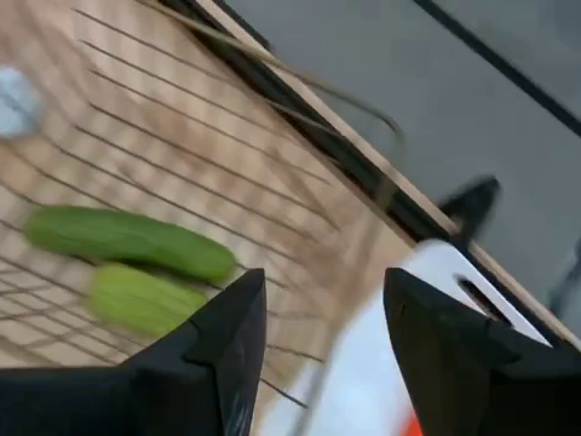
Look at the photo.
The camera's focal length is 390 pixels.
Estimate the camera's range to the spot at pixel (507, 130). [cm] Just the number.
153.7

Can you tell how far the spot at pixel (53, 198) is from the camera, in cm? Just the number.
33.1

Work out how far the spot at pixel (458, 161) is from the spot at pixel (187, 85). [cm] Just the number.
128.4

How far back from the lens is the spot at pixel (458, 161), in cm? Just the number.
144.9

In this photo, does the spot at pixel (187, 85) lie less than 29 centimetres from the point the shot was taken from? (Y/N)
N.

